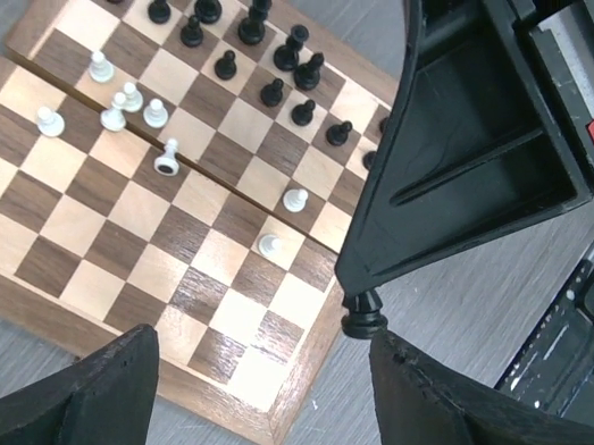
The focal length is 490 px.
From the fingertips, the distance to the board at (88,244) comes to 20.5 cm.
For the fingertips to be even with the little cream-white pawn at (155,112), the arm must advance 20.0 cm.
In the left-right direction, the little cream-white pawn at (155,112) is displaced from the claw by 7.1 cm left.
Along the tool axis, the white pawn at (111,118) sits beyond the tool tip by 19.6 cm.
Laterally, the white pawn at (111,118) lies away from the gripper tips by 9.9 cm left.
